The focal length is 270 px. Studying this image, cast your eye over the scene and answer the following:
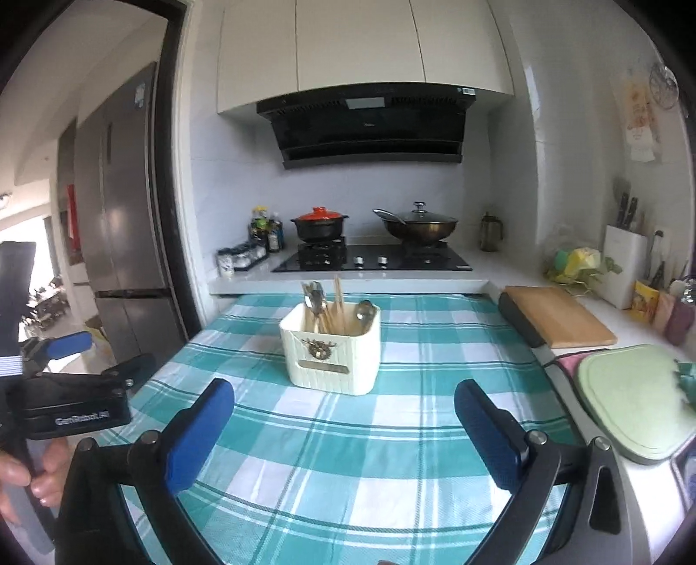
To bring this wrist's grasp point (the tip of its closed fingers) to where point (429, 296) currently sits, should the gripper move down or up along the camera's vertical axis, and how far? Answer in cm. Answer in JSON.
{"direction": "up", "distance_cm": 4.8}

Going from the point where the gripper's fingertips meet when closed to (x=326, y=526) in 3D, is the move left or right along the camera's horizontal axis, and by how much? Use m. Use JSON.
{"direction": "left", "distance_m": 0.021}

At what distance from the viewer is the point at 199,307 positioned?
941 mm

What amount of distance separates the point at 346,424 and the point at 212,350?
405mm

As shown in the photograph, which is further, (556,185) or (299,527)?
(556,185)

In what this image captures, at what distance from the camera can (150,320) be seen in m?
1.033

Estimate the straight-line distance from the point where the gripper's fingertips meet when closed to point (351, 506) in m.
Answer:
0.255

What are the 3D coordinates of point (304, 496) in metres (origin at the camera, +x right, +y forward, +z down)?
(-0.050, 0.275, 0.254)

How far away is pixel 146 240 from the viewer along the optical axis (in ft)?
2.859

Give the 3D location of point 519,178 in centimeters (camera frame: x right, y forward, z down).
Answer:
(72.3, 83.6, -50.0)

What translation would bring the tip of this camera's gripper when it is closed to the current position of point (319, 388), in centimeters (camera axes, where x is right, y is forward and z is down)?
(-4.4, 34.6, 12.6)

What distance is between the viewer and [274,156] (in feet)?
4.195

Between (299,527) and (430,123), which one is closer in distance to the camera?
(299,527)

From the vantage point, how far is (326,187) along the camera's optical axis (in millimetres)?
1314

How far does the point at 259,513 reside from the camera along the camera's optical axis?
245 mm

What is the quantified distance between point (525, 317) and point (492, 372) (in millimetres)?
179

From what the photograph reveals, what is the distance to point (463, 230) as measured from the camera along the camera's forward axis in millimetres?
1278

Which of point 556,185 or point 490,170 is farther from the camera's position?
point 490,170

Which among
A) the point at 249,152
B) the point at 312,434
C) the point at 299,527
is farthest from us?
the point at 249,152

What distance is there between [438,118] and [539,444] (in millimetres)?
1267

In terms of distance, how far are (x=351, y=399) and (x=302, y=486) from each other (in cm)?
19.1

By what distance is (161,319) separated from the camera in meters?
1.011

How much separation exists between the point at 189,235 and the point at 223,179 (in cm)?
35.4

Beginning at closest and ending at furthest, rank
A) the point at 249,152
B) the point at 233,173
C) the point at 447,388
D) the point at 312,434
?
the point at 312,434 < the point at 447,388 < the point at 233,173 < the point at 249,152

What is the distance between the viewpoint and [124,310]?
41.68 inches

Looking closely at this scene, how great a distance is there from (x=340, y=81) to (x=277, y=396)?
1.072 metres

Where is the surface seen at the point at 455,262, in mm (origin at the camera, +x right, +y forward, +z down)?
(440, 975, -147)
